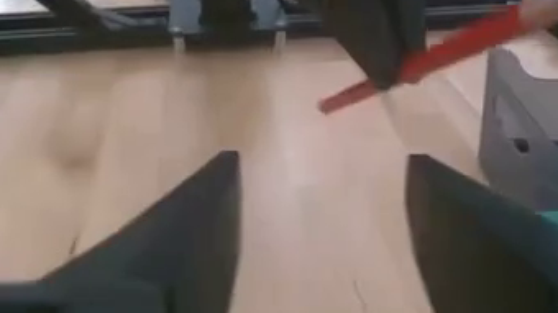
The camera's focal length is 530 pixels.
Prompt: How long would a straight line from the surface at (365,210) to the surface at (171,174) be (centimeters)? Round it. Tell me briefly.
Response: Around 14 cm, point to point.

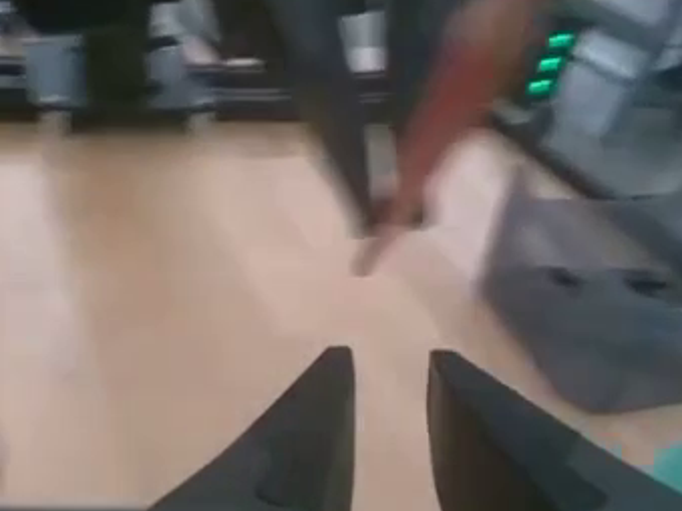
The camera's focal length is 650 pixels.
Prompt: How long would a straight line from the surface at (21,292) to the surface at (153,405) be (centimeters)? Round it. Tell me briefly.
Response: Around 10 cm, point to point.

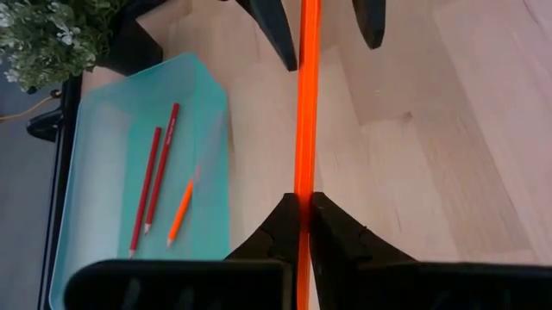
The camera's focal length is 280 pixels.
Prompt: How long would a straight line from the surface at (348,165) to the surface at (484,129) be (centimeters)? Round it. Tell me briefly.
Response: Around 12 cm, point to point.

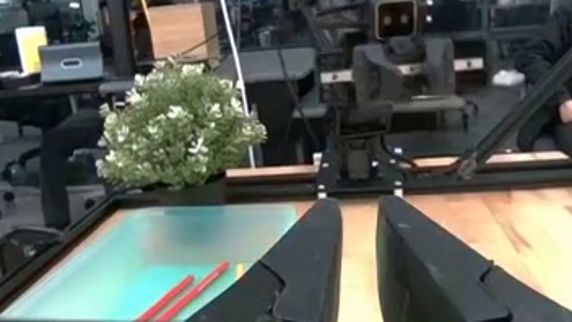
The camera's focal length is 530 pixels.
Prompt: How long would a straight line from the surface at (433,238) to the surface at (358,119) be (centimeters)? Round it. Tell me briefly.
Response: Around 66 cm, point to point.

